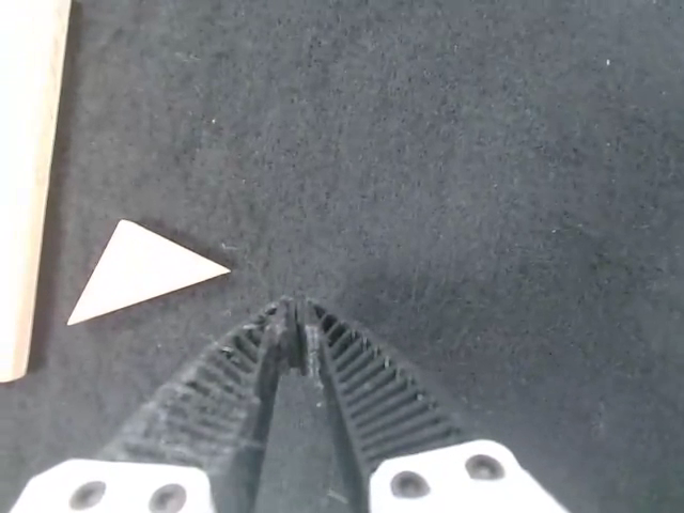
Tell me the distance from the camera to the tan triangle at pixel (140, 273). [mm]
about 147mm
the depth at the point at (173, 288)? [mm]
about 149mm
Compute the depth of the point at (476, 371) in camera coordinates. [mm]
about 164mm
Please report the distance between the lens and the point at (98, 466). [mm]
about 77mm
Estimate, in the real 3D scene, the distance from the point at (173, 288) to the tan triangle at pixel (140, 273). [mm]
about 11mm
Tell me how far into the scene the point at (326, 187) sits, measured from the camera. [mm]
about 162mm
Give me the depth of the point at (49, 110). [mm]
about 153mm
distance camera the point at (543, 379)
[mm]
about 165mm
